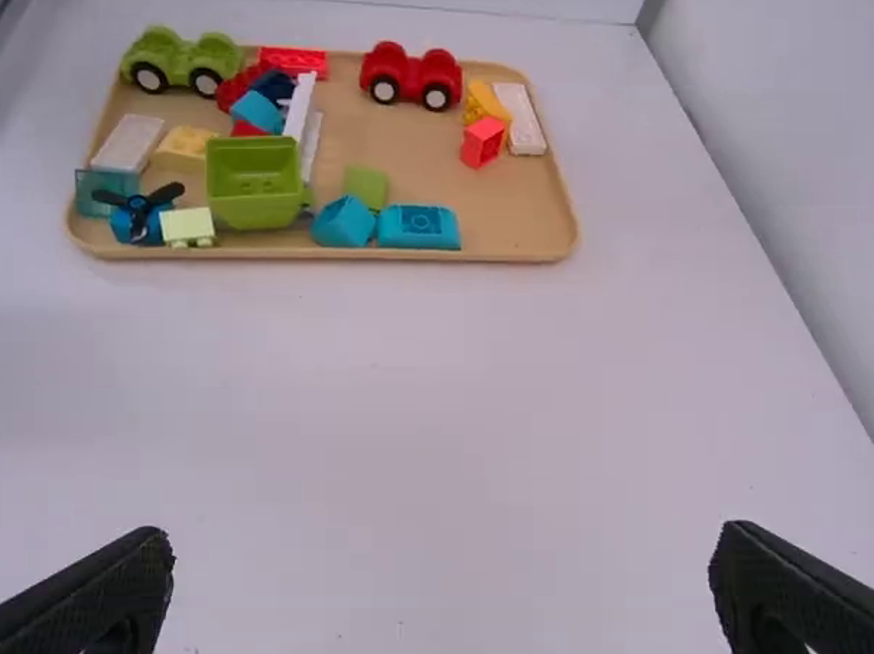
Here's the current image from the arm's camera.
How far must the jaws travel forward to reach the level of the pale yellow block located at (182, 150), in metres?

Looks like 0.39 metres.

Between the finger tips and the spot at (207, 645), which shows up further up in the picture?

In the picture, the finger tips appear further up.

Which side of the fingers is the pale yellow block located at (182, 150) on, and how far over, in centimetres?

Just about 20 centimetres to the left.

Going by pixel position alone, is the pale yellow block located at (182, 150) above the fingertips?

Yes.

